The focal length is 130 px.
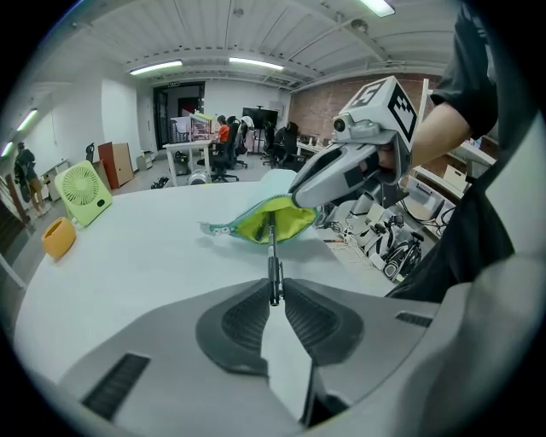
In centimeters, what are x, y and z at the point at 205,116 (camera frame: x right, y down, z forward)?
(-87.6, -131.6, 129.4)

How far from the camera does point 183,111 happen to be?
4.162ft

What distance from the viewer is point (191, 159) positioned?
2.277 m

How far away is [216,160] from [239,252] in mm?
2011

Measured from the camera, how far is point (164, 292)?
11.7 cm

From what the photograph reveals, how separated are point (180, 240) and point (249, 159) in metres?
4.174

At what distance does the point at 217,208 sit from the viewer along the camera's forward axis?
274 millimetres

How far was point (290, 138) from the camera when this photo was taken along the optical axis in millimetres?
1941

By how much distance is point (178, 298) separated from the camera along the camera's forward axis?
11.8 centimetres

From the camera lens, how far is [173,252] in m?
0.167

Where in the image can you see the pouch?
(293, 219)

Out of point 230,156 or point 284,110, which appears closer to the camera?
point 230,156

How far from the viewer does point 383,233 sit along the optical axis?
104.5 cm

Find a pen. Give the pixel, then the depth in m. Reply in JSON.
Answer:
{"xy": [273, 256], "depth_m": 0.127}

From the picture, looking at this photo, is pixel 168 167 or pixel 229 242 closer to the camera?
pixel 229 242

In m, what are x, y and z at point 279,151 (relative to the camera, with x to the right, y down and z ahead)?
(0.160, -1.643, 2.962)

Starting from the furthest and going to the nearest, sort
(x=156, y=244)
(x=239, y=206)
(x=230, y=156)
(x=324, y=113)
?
1. (x=324, y=113)
2. (x=230, y=156)
3. (x=239, y=206)
4. (x=156, y=244)

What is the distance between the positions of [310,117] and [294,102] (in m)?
1.261

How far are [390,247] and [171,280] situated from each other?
161.3cm
